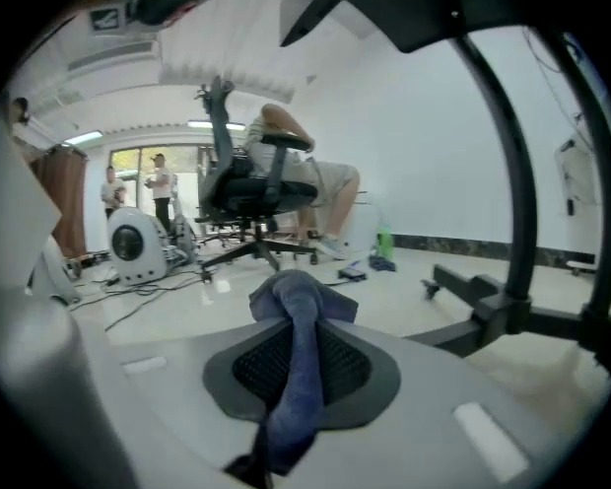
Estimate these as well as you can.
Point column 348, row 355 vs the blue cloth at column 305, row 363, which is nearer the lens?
Point column 348, row 355.
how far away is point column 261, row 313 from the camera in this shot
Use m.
About 0.110 metres.
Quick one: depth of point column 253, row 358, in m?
About 0.058 metres.
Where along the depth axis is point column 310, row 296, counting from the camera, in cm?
About 10.6 centimetres.
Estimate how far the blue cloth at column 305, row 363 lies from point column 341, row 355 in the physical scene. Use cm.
About 3.4 centimetres.
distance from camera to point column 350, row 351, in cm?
About 6.2 centimetres.
